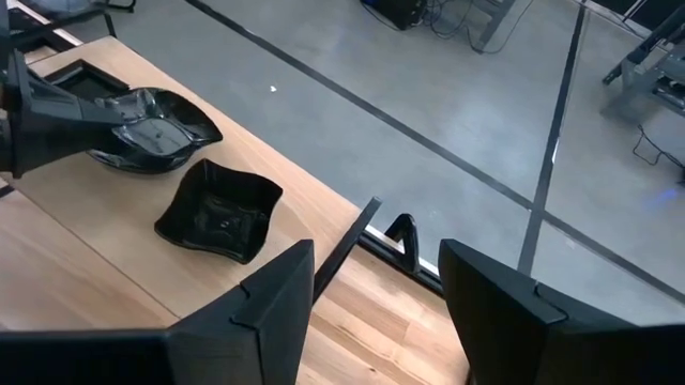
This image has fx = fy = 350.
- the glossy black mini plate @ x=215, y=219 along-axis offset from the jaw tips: 0.204 m.
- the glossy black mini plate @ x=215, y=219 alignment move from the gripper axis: Left 0.138 m and down 0.085 m.
